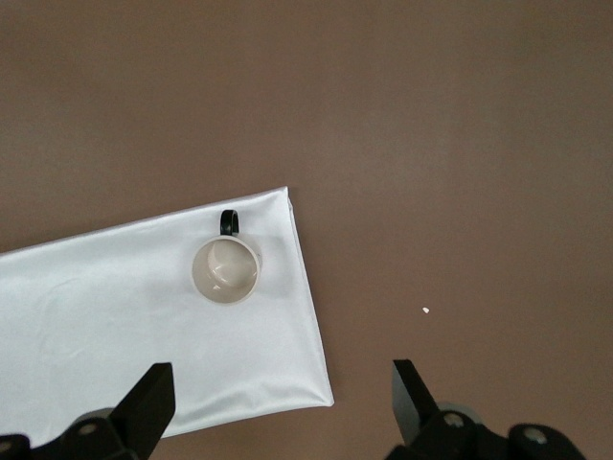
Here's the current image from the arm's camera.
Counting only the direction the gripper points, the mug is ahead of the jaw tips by 41.0 cm.
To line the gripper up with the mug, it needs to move 11.3 cm left.
